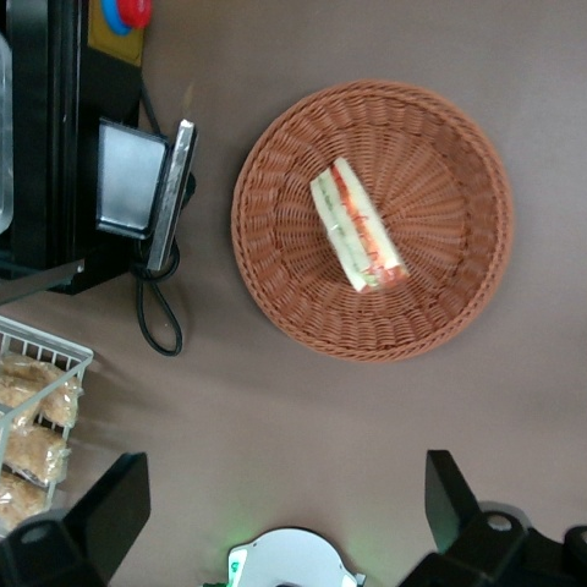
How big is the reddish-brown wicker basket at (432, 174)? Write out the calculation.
Physical size ≈ 28.9 cm
Opposite edges: (372, 81), (372, 360)
Size in the image = 360 - 81 = 279 px
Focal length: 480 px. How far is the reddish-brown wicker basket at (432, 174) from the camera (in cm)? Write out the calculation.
Distance = focal length × physical size / size in the image = 480 × 28.9 / 279 = 49.7 cm
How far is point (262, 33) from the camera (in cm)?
50.1
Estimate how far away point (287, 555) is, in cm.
63.2
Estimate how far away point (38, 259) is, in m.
0.420
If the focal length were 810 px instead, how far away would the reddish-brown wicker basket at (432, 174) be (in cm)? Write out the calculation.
Distance = focal length × physical size / size in the image = 810 × 28.9 / 279 = 83.9 cm
